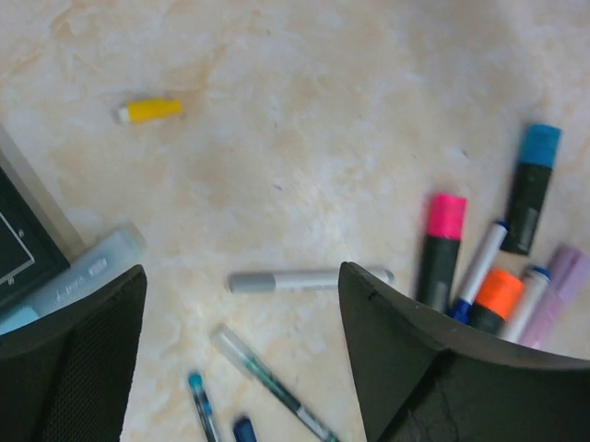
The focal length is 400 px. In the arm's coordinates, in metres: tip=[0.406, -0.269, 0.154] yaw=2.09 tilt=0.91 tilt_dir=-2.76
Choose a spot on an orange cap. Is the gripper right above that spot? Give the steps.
Orange cap: at (500, 291)
Where the gripper would land: (213, 254)
Error right in the image ≈ 0.223 m
Error up in the image ≈ -0.029 m
Image right, in the arm's axes = (cos(yaw), sin(yaw)) = (cos(2.09), sin(2.09)) = (-0.496, 0.868)
Image up, in the arm's axes = (-sin(yaw), cos(yaw)) = (-0.868, -0.496)
Move = error right · image right + error up · image up = 0.223 · (-0.496, 0.868) + (-0.029) · (-0.868, -0.496) = (-0.085, 0.208) m
Target = tip + move = (0.406, -0.269) + (-0.085, 0.208) = (0.321, -0.061) m
Length of the move = √((-0.085)² + 0.208²) = 0.225 m
Lined up (within 0.02 m)? 0.225 ≥ 0.02, so no
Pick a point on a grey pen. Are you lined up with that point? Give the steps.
Grey pen: at (300, 279)
Where the gripper would land: (213, 254)
Error right in the image ≈ 0.061 m
Error up in the image ≈ -0.018 m
Image right, in the arm's axes = (cos(yaw), sin(yaw)) = (cos(2.09), sin(2.09)) = (-0.496, 0.868)
Image up, in the arm's axes = (-sin(yaw), cos(yaw)) = (-0.868, -0.496)
Move = error right · image right + error up · image up = 0.061 · (-0.496, 0.868) + (-0.018) · (-0.868, -0.496) = (-0.015, 0.062) m
Target = tip + move = (0.406, -0.269) + (-0.015, 0.062) = (0.391, -0.207) m
Length of the move = √((-0.015)² + 0.062²) = 0.064 m
Lined up (within 0.02 m)? 0.064 ≥ 0.02, so no
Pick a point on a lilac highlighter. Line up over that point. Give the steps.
Lilac highlighter: at (567, 273)
Where the gripper would land: (213, 254)
Error right in the image ≈ 0.285 m
Error up in the image ≈ -0.017 m
Image right, in the arm's axes = (cos(yaw), sin(yaw)) = (cos(2.09), sin(2.09)) = (-0.496, 0.868)
Image up, in the arm's axes = (-sin(yaw), cos(yaw)) = (-0.868, -0.496)
Move = error right · image right + error up · image up = 0.285 · (-0.496, 0.868) + (-0.017) · (-0.868, -0.496) = (-0.127, 0.256) m
Target = tip + move = (0.406, -0.269) + (-0.127, 0.256) = (0.279, -0.013) m
Length of the move = √((-0.127)² + 0.256²) = 0.286 m
Already lined up (within 0.02 m)? 0.286 ≥ 0.02, so no
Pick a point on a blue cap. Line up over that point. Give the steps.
Blue cap: at (540, 146)
Where the gripper would land: (213, 254)
Error right in the image ≈ 0.256 m
Error up in the image ≈ 0.084 m
Image right, in the arm's axes = (cos(yaw), sin(yaw)) = (cos(2.09), sin(2.09)) = (-0.496, 0.868)
Image up, in the arm's axes = (-sin(yaw), cos(yaw)) = (-0.868, -0.496)
Move = error right · image right + error up · image up = 0.256 · (-0.496, 0.868) + 0.084 · (-0.868, -0.496) = (-0.200, 0.181) m
Target = tip + move = (0.406, -0.269) + (-0.200, 0.181) = (0.206, -0.088) m
Length of the move = √((-0.200)² + 0.181²) = 0.270 m
Already lined up (within 0.02 m)? 0.270 ≥ 0.02, so no
